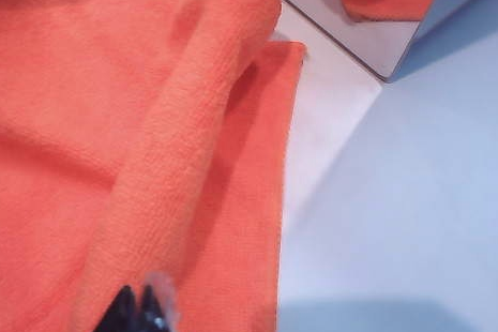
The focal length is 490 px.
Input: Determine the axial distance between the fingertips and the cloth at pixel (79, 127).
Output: 14.1 cm
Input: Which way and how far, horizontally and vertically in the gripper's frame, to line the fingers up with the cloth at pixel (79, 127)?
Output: 4.7 cm left, 5.7 cm down
